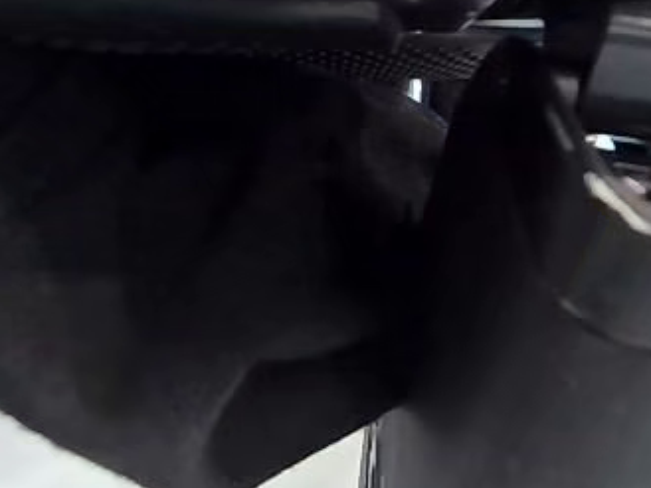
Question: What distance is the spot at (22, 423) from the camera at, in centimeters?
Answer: 7.3 centimeters

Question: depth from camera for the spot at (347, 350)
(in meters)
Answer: 0.084 meters

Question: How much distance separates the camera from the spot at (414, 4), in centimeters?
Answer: 6.0 centimeters

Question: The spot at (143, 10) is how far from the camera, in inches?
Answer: 2.4 inches

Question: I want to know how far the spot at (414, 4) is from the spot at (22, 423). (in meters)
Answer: 0.066 meters

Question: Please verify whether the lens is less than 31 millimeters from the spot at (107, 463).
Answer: No

